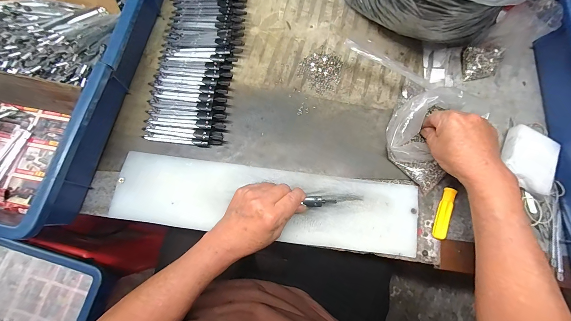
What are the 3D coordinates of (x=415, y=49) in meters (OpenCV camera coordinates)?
(0.208, -0.178, 0.417)

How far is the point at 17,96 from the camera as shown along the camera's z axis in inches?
14.34

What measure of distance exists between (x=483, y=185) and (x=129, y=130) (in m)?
0.455

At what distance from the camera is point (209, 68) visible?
391mm

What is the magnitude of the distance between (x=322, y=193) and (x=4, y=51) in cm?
44.7

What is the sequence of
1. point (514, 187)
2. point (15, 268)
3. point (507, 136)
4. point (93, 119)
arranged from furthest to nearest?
point (15, 268)
point (507, 136)
point (93, 119)
point (514, 187)

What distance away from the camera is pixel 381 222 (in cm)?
34.3

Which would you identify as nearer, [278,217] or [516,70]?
[278,217]

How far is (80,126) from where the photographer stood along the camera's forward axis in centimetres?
30.7

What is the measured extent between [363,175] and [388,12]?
0.227 m

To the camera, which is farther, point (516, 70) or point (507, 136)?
point (516, 70)

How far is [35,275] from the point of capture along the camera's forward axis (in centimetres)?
47.2

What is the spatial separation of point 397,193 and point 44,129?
0.502 metres

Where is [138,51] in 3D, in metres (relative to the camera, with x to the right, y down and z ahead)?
(-0.221, -0.164, 0.392)

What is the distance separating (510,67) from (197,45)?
19.11 inches

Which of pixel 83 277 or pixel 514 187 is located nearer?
pixel 514 187

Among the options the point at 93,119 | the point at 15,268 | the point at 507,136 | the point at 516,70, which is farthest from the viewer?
the point at 15,268

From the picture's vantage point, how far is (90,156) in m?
0.338

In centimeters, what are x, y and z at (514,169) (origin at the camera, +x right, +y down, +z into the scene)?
(29.8, 1.2, 34.0)

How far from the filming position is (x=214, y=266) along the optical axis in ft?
0.961

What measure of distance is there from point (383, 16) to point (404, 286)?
88.0 centimetres

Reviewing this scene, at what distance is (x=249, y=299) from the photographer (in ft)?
1.131

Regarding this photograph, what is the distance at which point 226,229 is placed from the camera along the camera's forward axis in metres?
0.300
